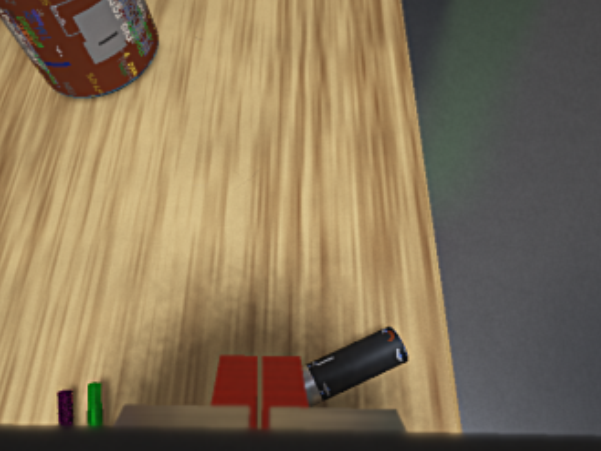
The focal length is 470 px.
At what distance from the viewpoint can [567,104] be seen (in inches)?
49.44

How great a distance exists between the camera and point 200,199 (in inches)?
8.95

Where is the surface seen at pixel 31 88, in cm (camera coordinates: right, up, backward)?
(-16.5, 8.4, -27.6)

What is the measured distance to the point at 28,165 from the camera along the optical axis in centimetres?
24.7

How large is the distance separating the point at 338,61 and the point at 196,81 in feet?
0.263

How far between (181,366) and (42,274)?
0.279 ft

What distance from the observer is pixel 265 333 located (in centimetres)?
19.3

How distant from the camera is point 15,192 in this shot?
0.782 feet

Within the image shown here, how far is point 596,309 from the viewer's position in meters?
1.005

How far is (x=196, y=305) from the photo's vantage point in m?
0.201

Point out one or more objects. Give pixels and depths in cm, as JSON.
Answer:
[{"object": "battery", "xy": [353, 366], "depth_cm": 17.1}]

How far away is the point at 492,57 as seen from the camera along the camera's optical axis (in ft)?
4.439

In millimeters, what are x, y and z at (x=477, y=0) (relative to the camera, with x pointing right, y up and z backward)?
(510, 656, -1465)
